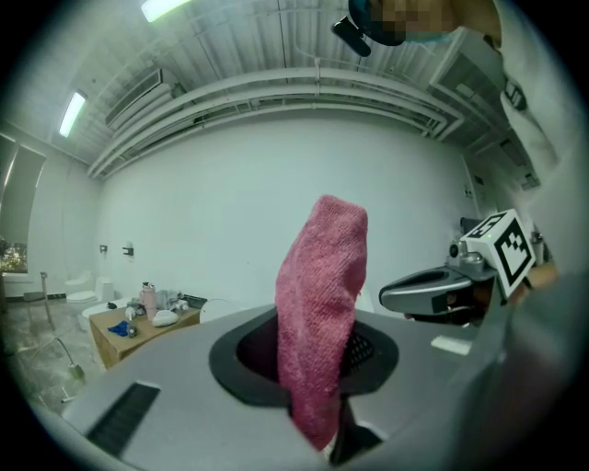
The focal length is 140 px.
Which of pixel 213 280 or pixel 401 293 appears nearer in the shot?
pixel 401 293

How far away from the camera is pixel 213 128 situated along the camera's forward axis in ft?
3.99

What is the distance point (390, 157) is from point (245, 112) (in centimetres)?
152.6

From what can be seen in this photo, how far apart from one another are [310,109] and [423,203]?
149.9 cm

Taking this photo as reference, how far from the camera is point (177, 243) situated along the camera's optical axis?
109.7 centimetres

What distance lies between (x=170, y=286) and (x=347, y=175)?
77.66 inches

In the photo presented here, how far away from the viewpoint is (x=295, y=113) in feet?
3.90

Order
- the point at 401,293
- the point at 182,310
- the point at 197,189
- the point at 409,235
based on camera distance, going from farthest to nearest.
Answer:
the point at 197,189 > the point at 409,235 > the point at 182,310 > the point at 401,293

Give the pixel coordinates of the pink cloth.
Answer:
(319, 303)

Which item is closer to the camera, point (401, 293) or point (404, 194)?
point (401, 293)

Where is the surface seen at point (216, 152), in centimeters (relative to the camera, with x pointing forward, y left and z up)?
(117.6, 81.4, 84.8)

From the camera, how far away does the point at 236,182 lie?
1.13m

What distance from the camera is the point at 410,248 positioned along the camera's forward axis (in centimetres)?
100.7

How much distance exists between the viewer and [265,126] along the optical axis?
1.19 m

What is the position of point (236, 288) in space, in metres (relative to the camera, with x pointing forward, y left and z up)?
(1.035, 0.493, -0.429)

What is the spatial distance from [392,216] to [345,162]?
0.62 m

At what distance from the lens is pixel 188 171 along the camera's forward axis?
117.1 cm

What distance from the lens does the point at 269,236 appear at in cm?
106.8
